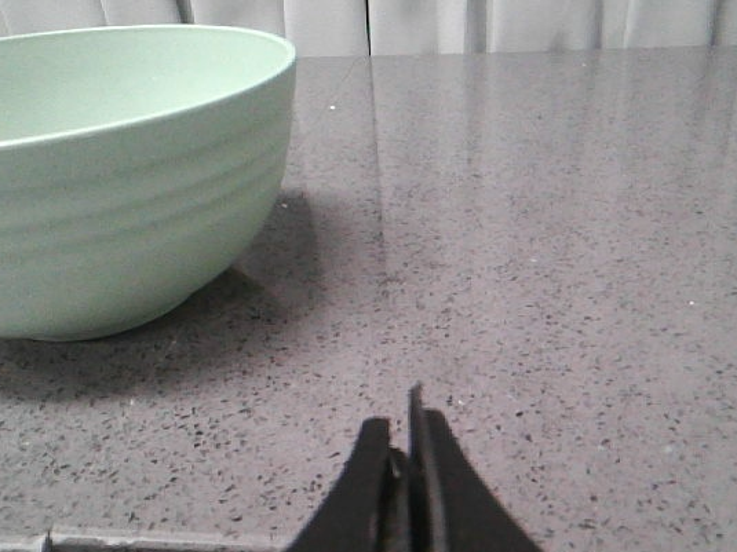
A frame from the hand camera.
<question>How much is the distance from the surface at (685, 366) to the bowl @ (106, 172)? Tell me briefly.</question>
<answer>About 8.0 inches, straight-line.</answer>
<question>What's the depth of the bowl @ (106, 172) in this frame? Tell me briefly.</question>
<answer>8.0 inches or so.</answer>
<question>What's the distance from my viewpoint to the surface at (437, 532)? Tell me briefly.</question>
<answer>I'd estimate 3.1 inches.</answer>
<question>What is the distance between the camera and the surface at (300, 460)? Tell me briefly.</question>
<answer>8.4 inches or so.</answer>
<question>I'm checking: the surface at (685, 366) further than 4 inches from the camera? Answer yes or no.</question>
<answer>yes</answer>
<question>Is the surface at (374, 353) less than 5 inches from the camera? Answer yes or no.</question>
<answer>no</answer>
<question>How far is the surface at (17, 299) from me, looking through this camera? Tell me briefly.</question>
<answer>Around 8.8 inches.</answer>
